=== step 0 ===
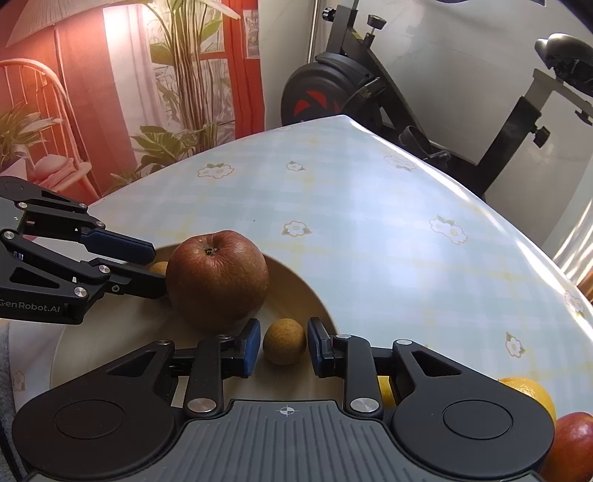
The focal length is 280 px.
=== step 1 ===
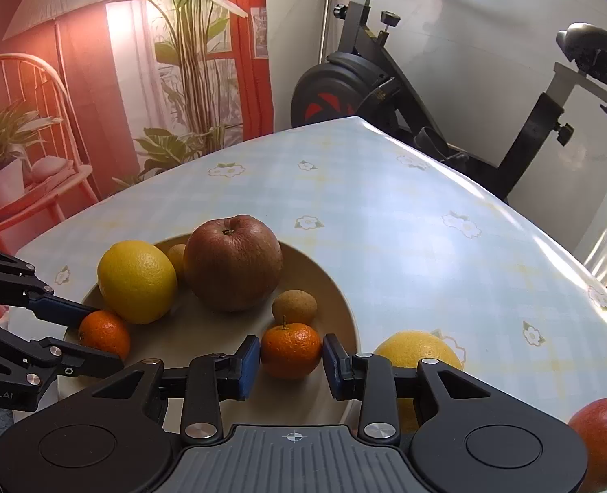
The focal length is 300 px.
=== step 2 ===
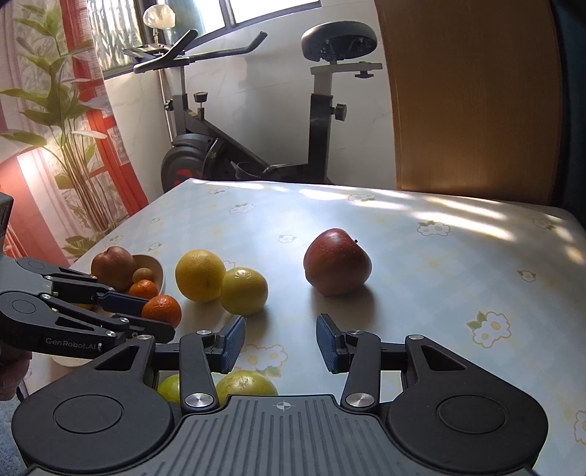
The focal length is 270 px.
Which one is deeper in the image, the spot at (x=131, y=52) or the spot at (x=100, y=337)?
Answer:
the spot at (x=131, y=52)
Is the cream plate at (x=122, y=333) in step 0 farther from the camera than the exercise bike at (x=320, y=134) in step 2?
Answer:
nope
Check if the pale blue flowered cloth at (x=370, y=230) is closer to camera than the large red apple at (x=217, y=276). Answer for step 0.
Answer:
nope
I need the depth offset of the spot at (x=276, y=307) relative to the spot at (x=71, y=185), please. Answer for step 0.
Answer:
-12.0 inches
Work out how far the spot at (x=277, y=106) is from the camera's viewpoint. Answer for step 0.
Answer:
42.0 inches
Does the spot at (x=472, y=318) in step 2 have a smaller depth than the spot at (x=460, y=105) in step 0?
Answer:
yep
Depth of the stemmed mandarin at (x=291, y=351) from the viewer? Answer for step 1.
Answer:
5.4 inches
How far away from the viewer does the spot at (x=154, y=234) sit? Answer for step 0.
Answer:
10.2 inches
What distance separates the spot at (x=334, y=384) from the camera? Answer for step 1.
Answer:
4.0 inches
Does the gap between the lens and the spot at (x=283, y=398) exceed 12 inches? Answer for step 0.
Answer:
nope
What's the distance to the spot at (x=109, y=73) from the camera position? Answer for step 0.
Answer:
16.0 inches
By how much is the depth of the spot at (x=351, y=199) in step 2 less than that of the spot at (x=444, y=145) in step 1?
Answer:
7.1 inches
